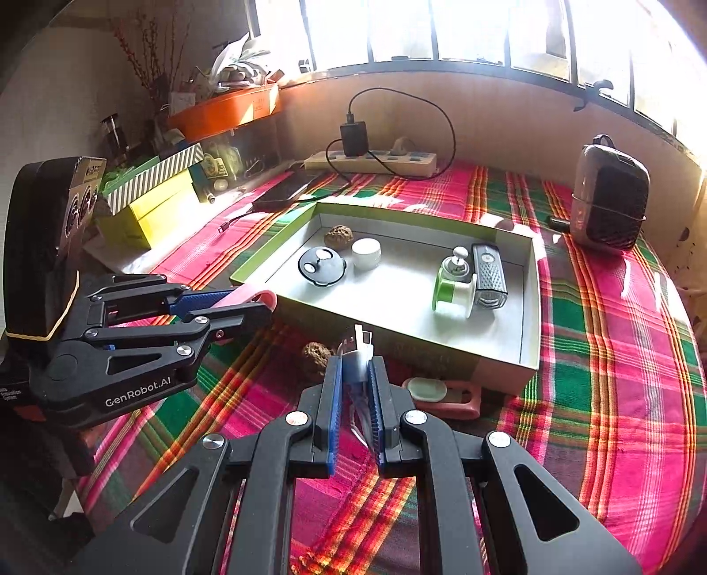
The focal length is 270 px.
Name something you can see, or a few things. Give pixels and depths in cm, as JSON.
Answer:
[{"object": "grey grater", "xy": [488, 277], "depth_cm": 19.6}, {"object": "pale oval lid", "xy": [440, 393], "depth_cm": 14.0}, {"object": "white USB adapter", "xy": [355, 350], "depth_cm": 11.9}]

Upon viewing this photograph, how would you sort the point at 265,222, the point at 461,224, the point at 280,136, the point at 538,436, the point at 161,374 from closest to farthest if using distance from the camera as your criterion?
the point at 161,374 → the point at 538,436 → the point at 461,224 → the point at 265,222 → the point at 280,136

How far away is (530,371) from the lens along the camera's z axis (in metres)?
0.13

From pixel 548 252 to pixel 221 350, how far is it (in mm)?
350

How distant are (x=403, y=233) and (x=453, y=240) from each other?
53mm

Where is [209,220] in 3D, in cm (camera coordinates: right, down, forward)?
(-25.0, -13.4, 41.9)

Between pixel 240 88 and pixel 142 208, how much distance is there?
300 mm

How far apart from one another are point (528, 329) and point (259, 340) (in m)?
0.21

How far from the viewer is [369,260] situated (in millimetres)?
249

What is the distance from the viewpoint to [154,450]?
143mm

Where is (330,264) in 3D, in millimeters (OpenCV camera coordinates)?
(-19, -29, 247)

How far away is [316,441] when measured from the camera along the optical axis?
2.85 inches

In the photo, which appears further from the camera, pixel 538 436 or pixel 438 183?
pixel 438 183

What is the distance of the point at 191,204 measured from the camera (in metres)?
0.45

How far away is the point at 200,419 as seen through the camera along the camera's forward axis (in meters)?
0.17

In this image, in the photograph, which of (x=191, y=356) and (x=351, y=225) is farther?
(x=351, y=225)

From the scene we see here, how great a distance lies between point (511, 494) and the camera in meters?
0.04

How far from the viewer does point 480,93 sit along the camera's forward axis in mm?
359
